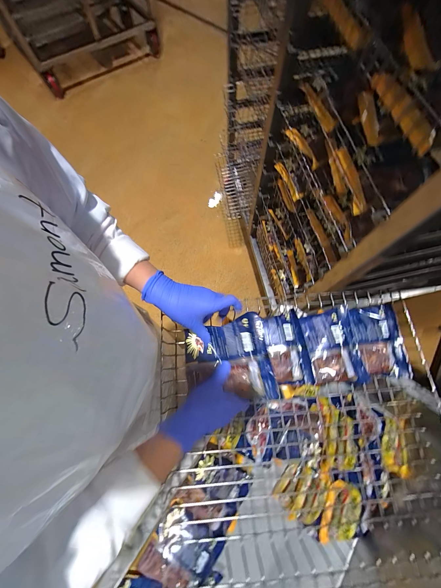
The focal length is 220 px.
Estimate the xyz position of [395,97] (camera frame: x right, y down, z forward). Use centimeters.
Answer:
(24.4, -27.3, 30.8)

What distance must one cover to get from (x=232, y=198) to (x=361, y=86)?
80.5 cm

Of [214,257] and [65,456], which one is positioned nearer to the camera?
[65,456]

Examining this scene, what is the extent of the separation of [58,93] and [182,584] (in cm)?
296.5

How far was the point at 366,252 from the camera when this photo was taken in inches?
15.39

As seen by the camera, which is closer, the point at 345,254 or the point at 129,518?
the point at 129,518

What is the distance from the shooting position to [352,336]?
17.55 inches

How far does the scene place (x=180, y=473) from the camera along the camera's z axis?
40.1 centimetres

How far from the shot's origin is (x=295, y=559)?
1.138 ft

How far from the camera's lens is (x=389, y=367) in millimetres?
446

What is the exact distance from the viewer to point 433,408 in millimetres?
422

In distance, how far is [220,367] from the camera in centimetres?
36.7

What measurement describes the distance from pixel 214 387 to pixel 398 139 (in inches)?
22.11

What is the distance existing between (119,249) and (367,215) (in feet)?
1.564

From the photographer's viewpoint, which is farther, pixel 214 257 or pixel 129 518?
pixel 214 257

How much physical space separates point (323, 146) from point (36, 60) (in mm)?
2398

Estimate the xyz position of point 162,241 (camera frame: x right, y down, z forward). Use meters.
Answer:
(-0.381, -0.348, 1.453)

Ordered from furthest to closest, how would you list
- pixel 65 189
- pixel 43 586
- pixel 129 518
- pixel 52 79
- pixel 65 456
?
pixel 52 79 > pixel 65 189 > pixel 129 518 > pixel 43 586 > pixel 65 456

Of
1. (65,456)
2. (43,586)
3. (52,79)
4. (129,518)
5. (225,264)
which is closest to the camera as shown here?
(65,456)

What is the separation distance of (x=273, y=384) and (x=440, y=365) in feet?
4.431

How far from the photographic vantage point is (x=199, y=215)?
59.38 inches

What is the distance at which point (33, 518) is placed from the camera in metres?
0.136

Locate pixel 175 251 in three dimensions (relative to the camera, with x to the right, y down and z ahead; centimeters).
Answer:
(-28.1, -26.5, 138.9)
